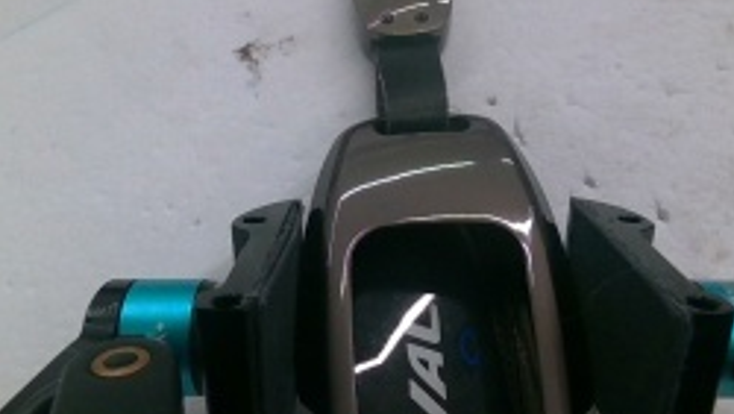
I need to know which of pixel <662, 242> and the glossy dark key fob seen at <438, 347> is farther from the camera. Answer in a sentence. Between pixel <662, 242> and the glossy dark key fob seen at <438, 347>, the one lying at greater depth is pixel <662, 242>.
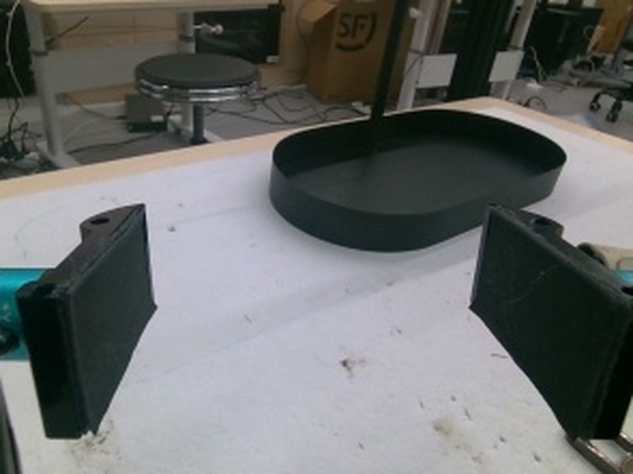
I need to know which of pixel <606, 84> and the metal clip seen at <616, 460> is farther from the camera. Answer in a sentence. Between pixel <606, 84> and the metal clip seen at <616, 460>, the one lying at greater depth is pixel <606, 84>.
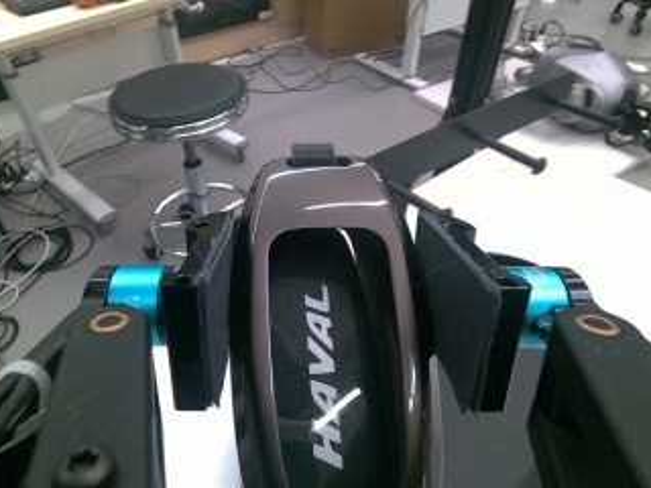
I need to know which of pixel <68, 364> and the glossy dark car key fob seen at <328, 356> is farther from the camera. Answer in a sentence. Between pixel <68, 364> and the glossy dark car key fob seen at <328, 356>, the one lying at greater depth is the glossy dark car key fob seen at <328, 356>.
